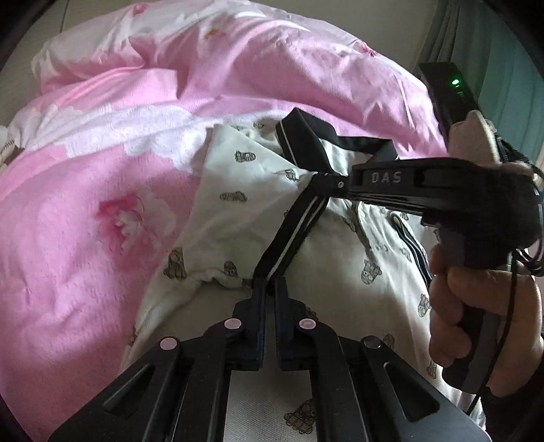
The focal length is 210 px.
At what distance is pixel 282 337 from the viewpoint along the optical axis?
0.074 meters

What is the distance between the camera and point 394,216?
7.95 inches

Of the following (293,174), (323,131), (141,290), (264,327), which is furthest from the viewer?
(323,131)

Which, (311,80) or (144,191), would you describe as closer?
(144,191)

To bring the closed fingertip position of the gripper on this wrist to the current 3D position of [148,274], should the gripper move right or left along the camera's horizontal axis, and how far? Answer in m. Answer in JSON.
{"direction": "left", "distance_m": 0.073}

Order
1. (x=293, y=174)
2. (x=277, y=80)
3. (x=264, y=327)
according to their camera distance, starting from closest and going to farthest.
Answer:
(x=264, y=327), (x=293, y=174), (x=277, y=80)

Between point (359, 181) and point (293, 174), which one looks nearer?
point (359, 181)

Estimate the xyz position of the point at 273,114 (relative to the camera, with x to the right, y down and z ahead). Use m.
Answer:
(0.005, -0.151, 0.241)

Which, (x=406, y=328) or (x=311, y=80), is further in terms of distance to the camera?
(x=311, y=80)

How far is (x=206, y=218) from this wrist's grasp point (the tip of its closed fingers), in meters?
0.059

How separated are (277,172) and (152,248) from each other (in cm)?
12.3

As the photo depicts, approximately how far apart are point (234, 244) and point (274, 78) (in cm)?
29.1

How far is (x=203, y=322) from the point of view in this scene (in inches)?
3.91

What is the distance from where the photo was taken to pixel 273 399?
7.8cm

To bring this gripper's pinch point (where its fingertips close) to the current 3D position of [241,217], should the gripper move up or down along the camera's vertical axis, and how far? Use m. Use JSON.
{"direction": "up", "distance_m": 0.044}

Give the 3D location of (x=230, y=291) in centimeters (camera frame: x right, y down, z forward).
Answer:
(-2.2, 3.4, 11.4)

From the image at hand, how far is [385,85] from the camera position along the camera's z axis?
258 mm

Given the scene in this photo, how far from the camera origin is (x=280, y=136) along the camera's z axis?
21.9 centimetres

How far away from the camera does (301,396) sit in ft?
0.266

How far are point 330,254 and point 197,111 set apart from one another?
0.256 m

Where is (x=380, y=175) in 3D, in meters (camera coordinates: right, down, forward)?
(0.052, -0.025, 0.085)

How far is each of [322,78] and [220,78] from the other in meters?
0.167

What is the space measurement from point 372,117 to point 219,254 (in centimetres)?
31.4

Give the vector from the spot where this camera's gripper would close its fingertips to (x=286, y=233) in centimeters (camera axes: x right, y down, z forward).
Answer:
(1.1, -3.3, 0.3)

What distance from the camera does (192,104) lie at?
259 millimetres

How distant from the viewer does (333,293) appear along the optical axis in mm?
124

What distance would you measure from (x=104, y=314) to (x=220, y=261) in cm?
7.9
